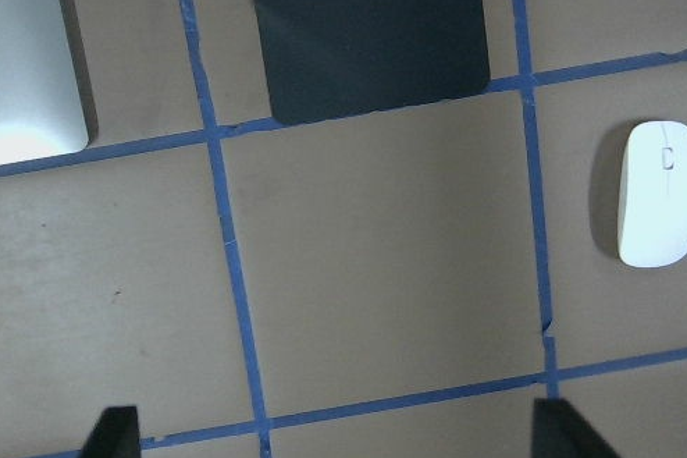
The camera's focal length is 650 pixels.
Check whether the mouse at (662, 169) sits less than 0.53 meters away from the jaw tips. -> yes
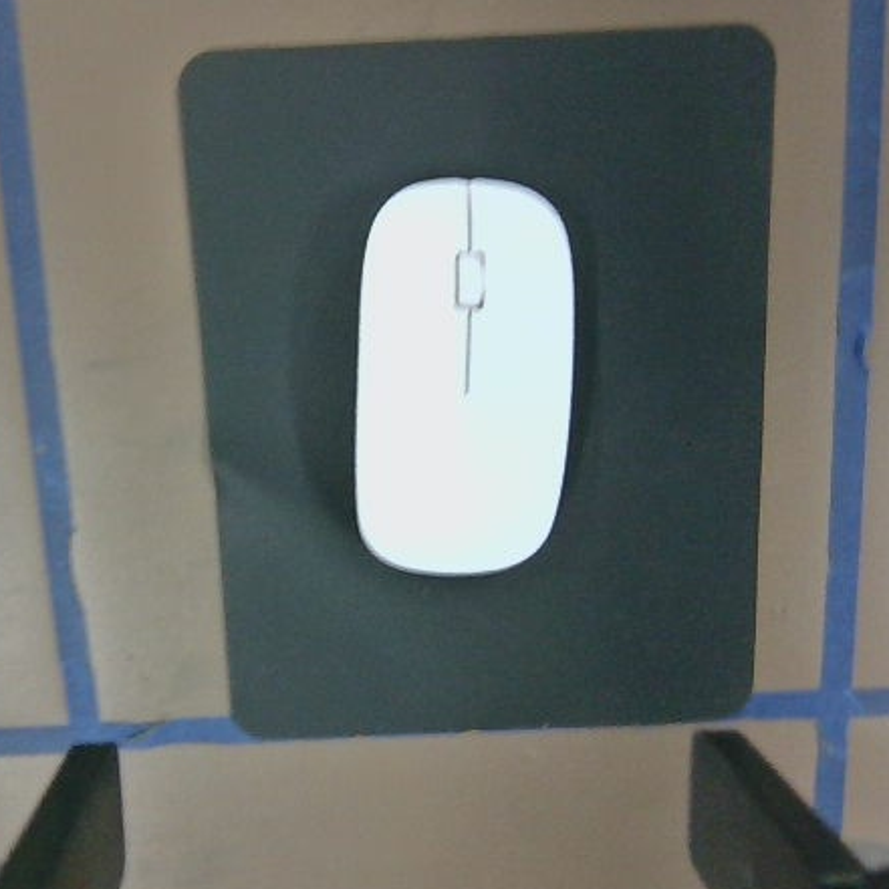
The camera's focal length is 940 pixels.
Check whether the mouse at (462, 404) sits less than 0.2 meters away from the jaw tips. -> yes
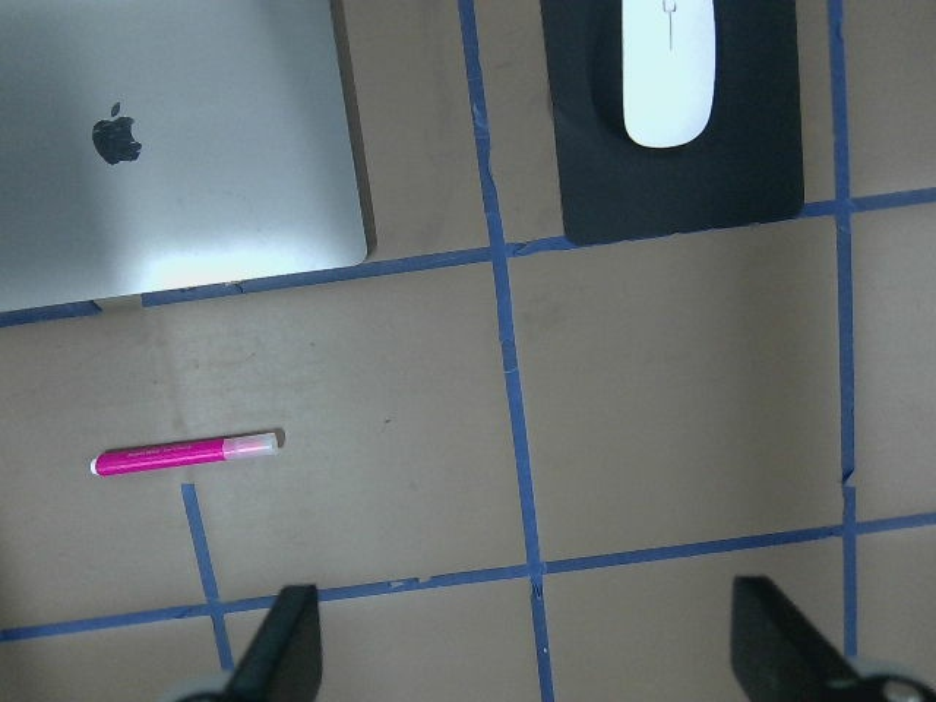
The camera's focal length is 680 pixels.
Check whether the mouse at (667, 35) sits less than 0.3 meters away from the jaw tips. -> no
